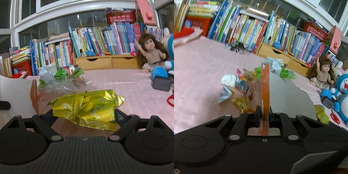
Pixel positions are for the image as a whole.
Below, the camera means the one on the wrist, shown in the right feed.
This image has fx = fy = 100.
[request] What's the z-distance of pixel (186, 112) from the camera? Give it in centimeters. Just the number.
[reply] 15.2
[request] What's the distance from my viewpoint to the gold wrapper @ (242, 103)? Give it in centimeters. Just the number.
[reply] 22.8
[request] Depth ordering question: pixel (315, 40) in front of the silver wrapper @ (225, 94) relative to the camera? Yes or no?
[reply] No.
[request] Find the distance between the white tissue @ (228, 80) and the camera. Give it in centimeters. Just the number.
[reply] 25.0
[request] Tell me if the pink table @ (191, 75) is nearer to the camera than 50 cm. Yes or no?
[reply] Yes.
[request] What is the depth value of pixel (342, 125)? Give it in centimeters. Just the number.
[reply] 35.6
